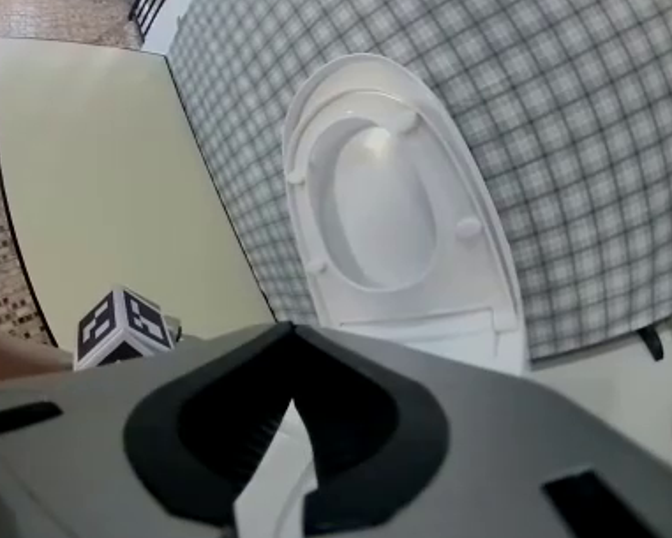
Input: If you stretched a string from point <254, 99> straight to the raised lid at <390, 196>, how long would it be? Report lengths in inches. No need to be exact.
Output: 27in
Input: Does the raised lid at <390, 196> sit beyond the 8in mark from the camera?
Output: yep
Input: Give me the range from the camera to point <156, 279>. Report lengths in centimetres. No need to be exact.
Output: 88cm
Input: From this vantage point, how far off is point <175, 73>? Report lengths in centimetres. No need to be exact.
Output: 98cm
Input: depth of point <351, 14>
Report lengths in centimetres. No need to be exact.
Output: 50cm
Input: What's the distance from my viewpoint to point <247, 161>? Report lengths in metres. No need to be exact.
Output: 0.95m
